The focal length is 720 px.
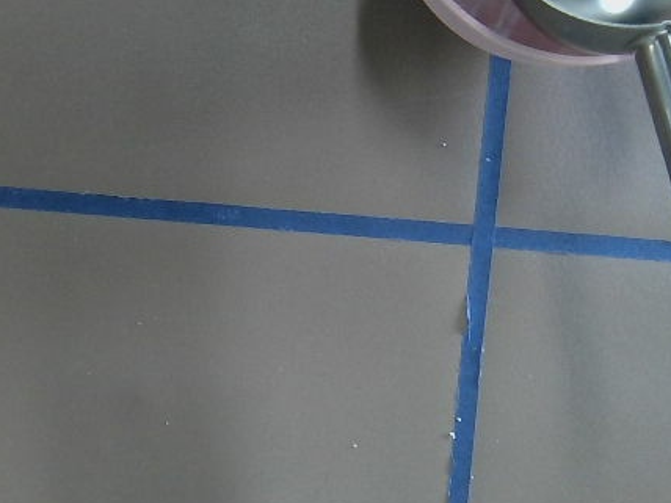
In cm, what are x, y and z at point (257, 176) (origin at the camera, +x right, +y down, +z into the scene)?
(-3.6, -3.5, 33.9)

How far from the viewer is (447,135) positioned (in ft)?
1.131

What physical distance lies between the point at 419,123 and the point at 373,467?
0.539ft

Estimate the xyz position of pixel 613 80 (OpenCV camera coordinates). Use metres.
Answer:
(0.129, -0.080, 0.350)

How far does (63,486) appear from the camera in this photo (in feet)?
1.098

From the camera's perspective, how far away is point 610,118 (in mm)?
350

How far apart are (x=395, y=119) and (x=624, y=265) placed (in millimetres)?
128

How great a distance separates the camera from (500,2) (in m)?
0.307

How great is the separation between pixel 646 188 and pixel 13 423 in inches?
12.55

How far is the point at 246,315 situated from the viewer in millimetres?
339

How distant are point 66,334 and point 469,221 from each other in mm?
197

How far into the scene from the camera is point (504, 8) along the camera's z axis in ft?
1.004

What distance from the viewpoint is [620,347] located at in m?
0.352

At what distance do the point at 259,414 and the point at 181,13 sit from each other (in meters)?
0.191

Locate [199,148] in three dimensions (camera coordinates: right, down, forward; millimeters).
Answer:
(-63, -48, 337)

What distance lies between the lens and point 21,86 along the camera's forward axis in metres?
0.331

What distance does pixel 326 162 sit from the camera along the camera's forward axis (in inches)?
13.42

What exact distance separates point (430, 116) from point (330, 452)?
165 millimetres
